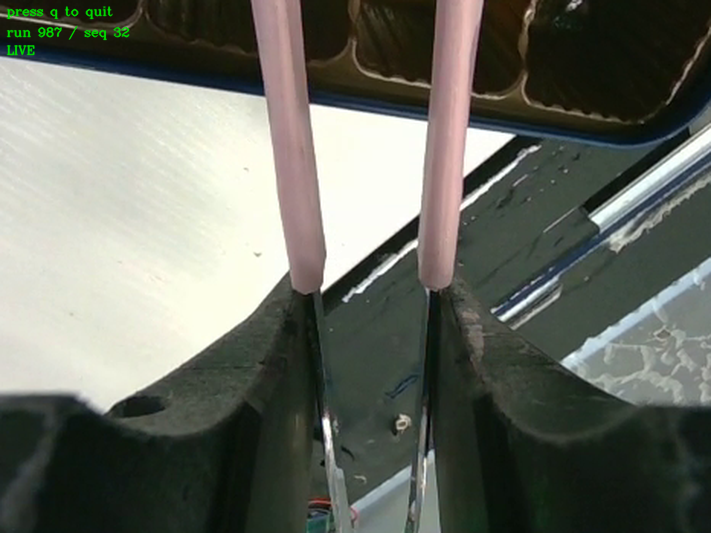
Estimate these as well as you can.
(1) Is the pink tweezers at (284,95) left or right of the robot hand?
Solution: Left, I think.
